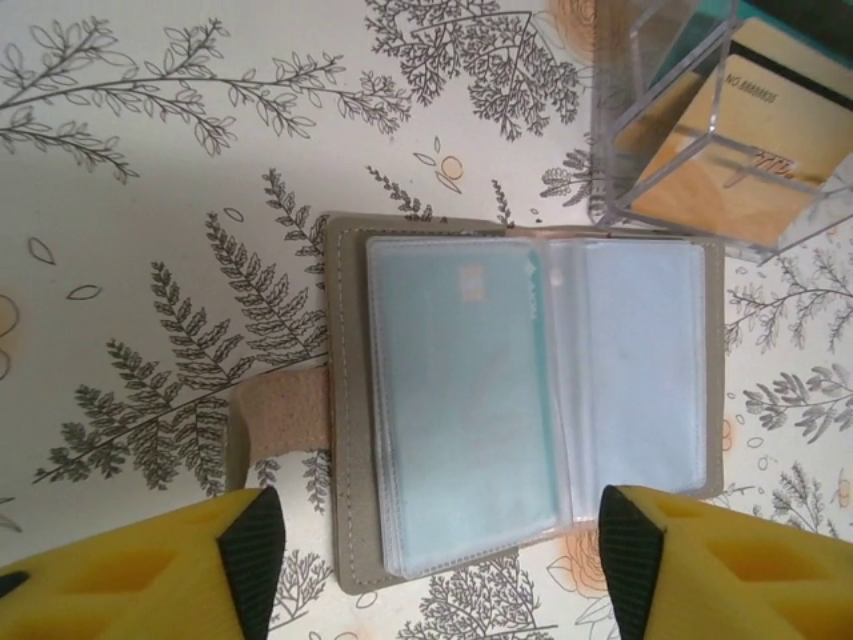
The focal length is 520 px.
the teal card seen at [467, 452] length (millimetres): 94
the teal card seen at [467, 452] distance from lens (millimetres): 153
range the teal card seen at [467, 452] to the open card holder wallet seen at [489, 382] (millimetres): 22
